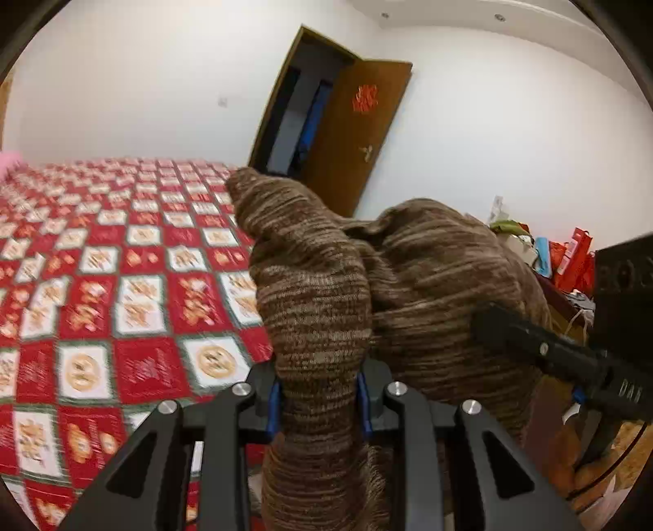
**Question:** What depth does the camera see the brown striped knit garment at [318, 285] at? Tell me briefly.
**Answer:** 0.095 m, roughly.

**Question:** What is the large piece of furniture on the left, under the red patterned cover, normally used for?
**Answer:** It is normally used for sleeping or resting on.

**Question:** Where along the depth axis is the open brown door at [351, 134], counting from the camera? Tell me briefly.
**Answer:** Roughly 2.306 m.

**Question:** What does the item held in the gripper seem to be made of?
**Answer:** Knitted fabric

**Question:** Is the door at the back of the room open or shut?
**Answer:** The door is open.

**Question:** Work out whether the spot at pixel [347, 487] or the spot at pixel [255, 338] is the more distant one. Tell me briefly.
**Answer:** The spot at pixel [255, 338] is the farther one.

